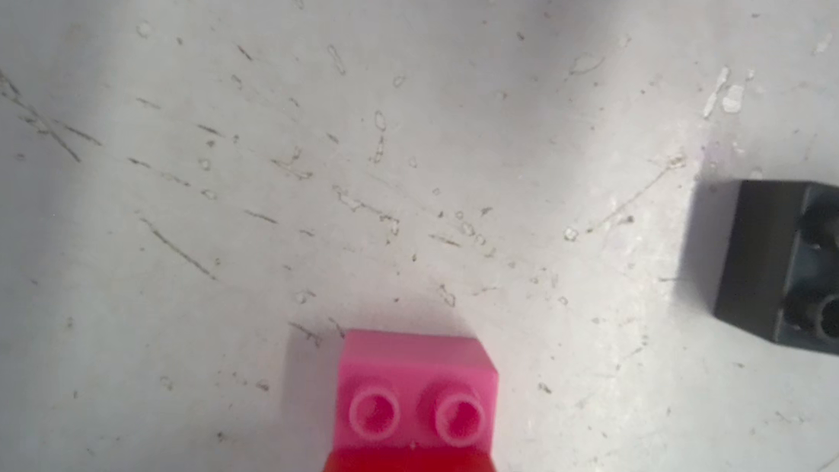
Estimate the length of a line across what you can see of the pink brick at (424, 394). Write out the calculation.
Actual size: about 3.1 cm
Edge pixels: (336, 391), (496, 398)
Apparent size = sqrt((496 - 336)^2 + (398 - 391)^2) = 160 px
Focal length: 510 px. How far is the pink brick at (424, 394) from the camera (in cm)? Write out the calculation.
Distance from the camera = focal length * actual size / apparent size = 510 * 3.1 / 160 = 9.9 cm
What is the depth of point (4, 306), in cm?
11.3
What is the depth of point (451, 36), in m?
0.114
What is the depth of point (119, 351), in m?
0.115
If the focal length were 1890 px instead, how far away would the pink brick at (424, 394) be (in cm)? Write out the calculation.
Distance from the camera = focal length * actual size / apparent size = 1890 * 3.1 / 160 = 36.6 cm
